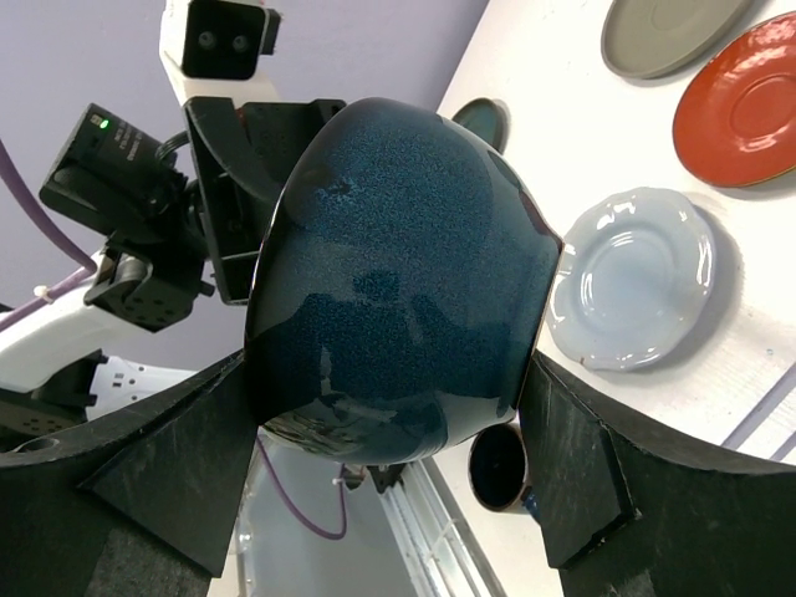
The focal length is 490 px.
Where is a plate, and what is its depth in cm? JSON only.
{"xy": [634, 279], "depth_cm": 38.3}
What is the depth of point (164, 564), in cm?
8.8
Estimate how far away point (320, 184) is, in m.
0.12
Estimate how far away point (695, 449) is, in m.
0.07
